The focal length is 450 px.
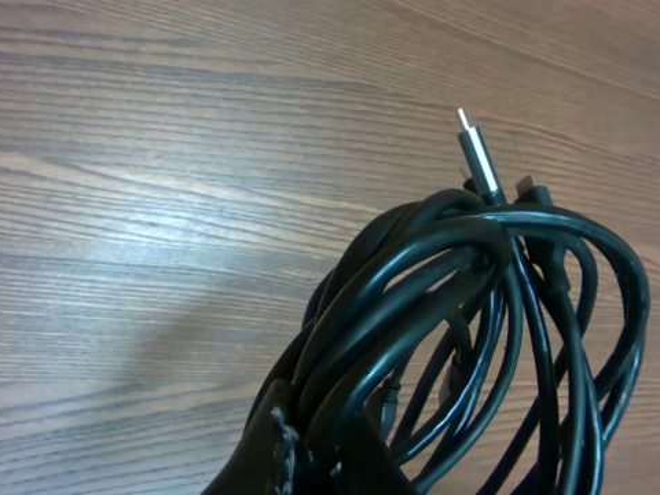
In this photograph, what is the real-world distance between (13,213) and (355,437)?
0.34m

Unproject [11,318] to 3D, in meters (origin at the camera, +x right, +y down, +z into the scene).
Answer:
(-0.226, 0.050, 0.312)

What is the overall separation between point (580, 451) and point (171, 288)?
1.009 feet

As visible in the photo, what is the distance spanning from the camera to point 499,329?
0.423ft

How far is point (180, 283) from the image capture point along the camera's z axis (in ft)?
1.17

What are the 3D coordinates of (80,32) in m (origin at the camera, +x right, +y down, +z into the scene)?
(-0.195, -0.168, 0.343)

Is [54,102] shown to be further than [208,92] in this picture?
No

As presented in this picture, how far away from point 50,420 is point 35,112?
226 millimetres

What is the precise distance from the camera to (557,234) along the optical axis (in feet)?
0.37

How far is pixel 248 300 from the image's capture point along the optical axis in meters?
0.38

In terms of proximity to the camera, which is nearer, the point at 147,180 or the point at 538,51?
the point at 147,180

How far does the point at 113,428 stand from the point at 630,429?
1.858 feet

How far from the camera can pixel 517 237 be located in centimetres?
11.7

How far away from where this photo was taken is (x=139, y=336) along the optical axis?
1.123 ft

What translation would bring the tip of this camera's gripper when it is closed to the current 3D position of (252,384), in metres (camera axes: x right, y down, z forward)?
(-0.063, 0.080, 0.277)

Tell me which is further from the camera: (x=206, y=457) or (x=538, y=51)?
(x=538, y=51)

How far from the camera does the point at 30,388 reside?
0.31 m

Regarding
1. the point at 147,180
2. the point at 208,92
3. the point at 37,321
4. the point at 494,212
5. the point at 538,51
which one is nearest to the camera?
the point at 494,212

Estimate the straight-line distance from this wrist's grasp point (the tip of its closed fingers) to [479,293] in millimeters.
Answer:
45

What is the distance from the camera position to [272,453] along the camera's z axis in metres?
0.07

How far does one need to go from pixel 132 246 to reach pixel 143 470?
17.2cm

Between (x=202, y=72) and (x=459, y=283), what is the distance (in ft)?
1.15

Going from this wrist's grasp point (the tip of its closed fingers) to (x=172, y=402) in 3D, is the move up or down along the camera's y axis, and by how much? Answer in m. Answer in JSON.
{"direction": "down", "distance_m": 0.088}

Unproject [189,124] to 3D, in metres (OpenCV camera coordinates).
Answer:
(-0.117, -0.102, 0.369)

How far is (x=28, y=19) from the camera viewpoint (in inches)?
13.01

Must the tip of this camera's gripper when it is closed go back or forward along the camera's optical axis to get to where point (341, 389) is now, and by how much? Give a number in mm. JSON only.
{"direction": "back", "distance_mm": 17}

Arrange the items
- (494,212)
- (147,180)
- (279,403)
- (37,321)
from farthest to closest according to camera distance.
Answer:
(147,180)
(37,321)
(494,212)
(279,403)
